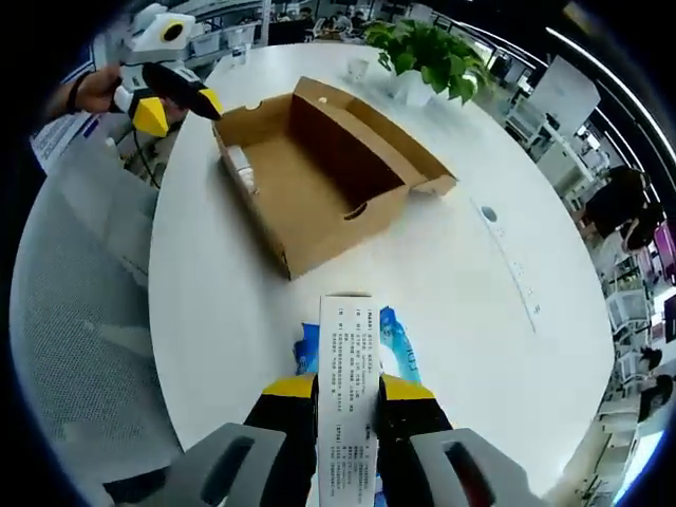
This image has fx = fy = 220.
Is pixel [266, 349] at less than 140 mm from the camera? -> no
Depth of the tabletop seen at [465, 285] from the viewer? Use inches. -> 11.8 in
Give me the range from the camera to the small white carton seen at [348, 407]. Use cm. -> 8.5 cm
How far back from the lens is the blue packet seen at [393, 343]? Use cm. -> 21.8 cm
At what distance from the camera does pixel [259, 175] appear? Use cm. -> 31.3 cm
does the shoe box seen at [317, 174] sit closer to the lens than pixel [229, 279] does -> no
